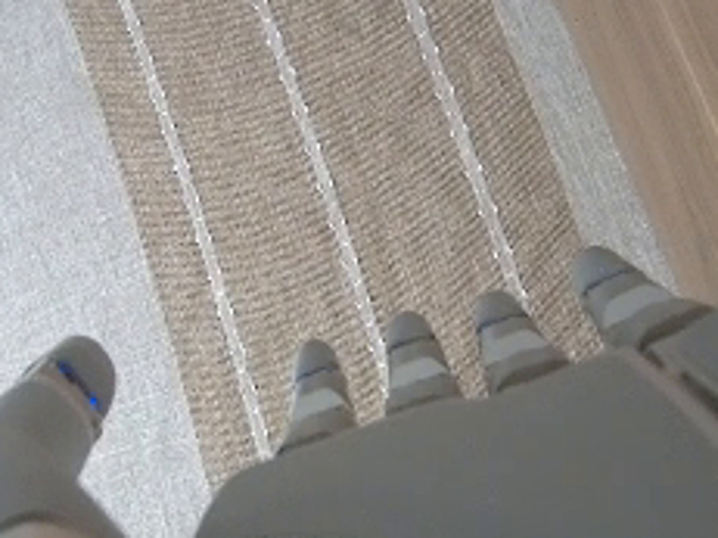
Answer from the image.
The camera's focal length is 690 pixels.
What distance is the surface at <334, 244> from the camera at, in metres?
0.513
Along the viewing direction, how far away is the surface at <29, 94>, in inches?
21.6
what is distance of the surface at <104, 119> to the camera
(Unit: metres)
0.540
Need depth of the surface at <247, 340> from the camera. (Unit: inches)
20.4
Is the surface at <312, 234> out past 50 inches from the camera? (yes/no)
No
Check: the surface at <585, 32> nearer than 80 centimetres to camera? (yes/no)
Yes
